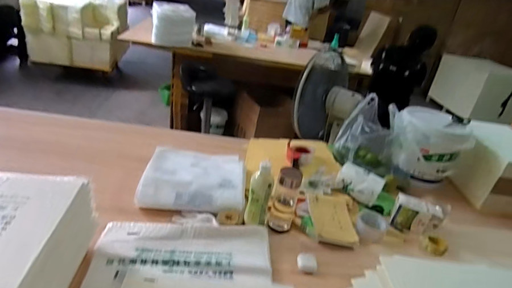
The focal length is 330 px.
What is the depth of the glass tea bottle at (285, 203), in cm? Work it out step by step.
Edges: (292, 166), (278, 232)
Actual size ≈ 19.2 cm
Apparent size = sqrt((292 - 278)^2 + (232 - 166)^2) = 67 px
Depth = focal length * actual size / apparent size = 330 * 19.2 / 67 = 94.6 cm
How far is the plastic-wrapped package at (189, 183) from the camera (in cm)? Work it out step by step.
Edges: (139, 181), (244, 187)
Actual size ≈ 33.9 cm
Apparent size = sqrt((244 - 139)^2 + (187 - 181)^2) = 105 px
Depth = focal length * actual size / apparent size = 330 * 33.9 / 105 = 106.5 cm
